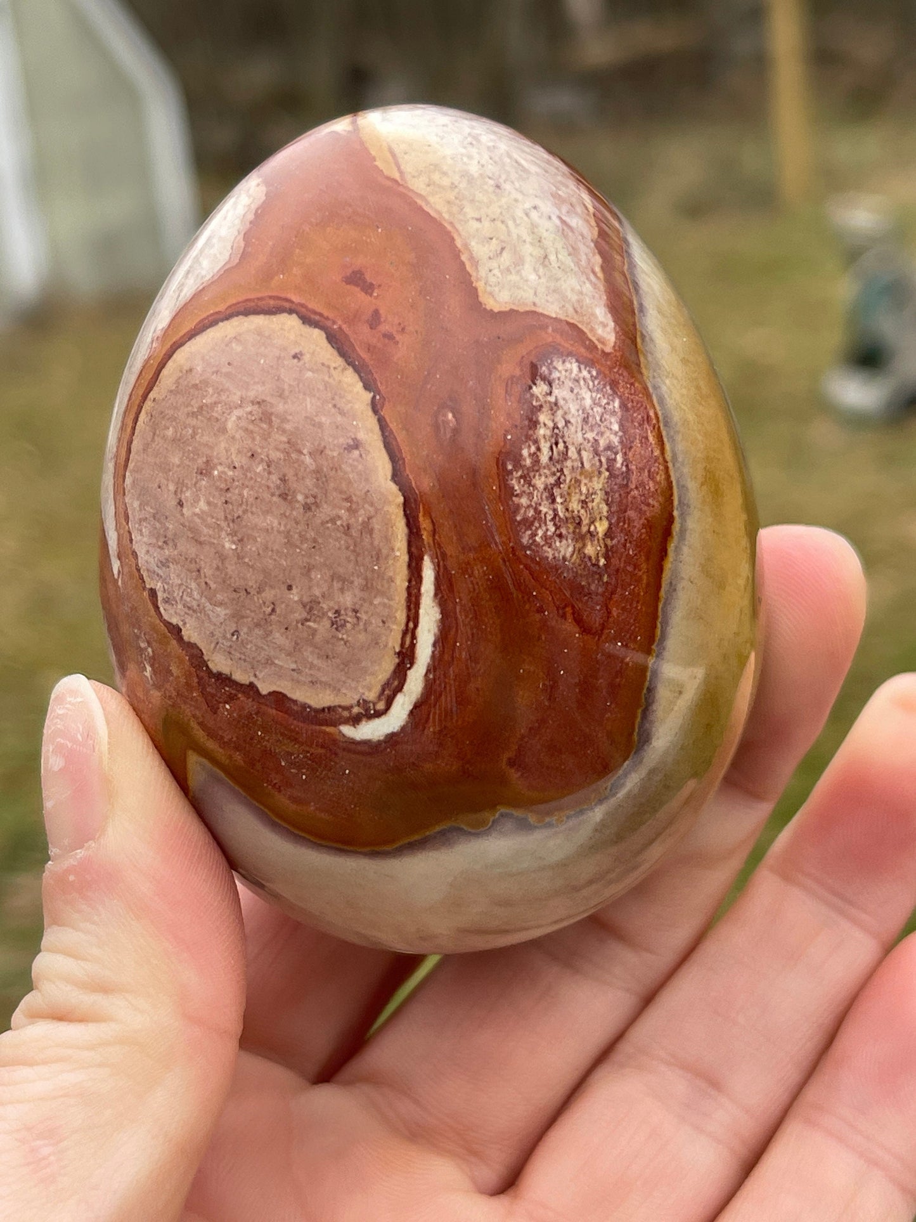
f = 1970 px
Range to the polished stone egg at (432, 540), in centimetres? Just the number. 17.1
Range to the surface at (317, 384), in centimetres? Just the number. 17.2
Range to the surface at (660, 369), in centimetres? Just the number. 18.1
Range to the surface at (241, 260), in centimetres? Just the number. 17.8
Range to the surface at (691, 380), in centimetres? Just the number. 18.3
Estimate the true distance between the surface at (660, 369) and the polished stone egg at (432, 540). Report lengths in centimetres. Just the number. 2.8
